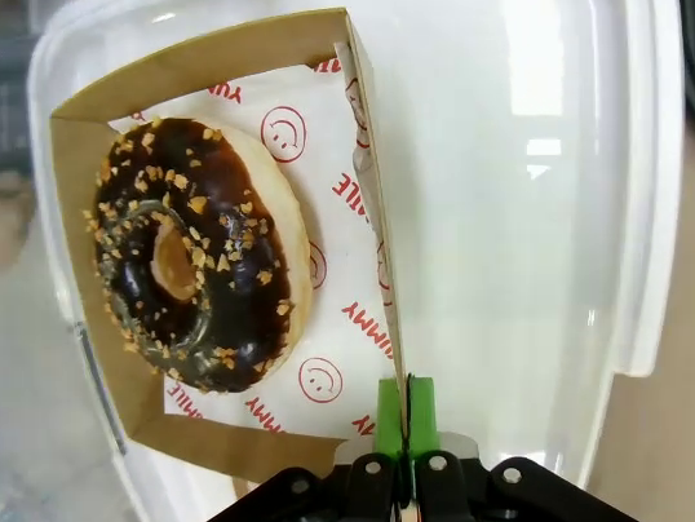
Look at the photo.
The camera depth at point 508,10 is 14.8 centimetres.
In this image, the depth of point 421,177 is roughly 17.8 centimetres.
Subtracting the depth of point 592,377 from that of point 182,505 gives 12.7 centimetres.
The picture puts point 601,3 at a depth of 13.3 centimetres.
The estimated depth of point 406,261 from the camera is 19.0 centimetres.
